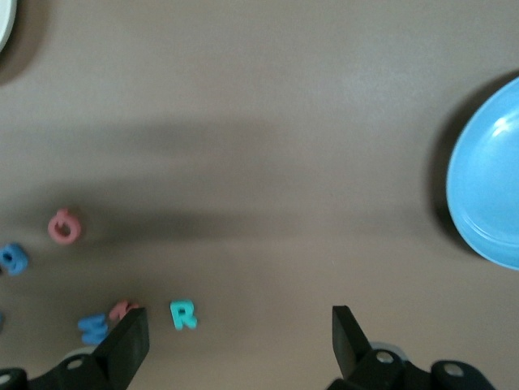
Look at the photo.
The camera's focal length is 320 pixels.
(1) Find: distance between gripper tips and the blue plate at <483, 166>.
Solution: 28.9 centimeters
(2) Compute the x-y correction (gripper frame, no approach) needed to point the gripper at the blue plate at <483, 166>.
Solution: 23.4 centimeters to the right and 7.2 centimeters up
